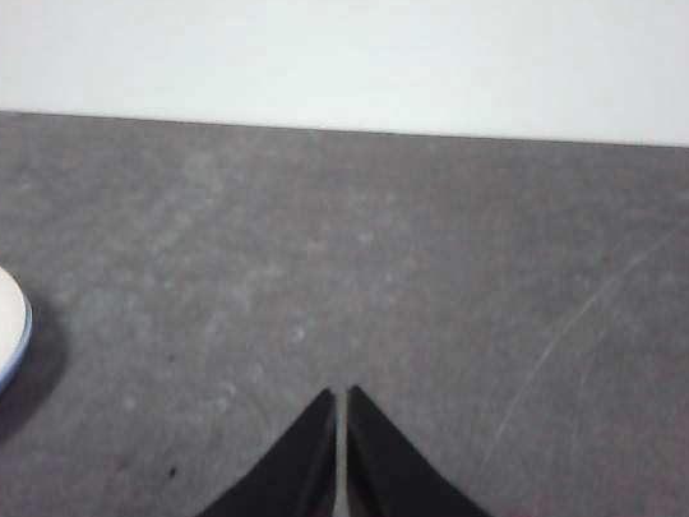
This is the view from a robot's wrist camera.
[request] What depth does the camera see point (437, 100) at? Reply in plain English.
[reply] Point (437, 100) appears at a camera distance of 67.9 cm.
[request] What depth does the camera see point (69, 152) at? Reply in plain English.
[reply] Point (69, 152) appears at a camera distance of 62.2 cm.
[request] What depth does the camera see point (179, 449) at? Reply in plain English.
[reply] Point (179, 449) appears at a camera distance of 27.7 cm.
[request] What depth does the camera see point (599, 75) at? Reply in plain English.
[reply] Point (599, 75) appears at a camera distance of 65.0 cm.
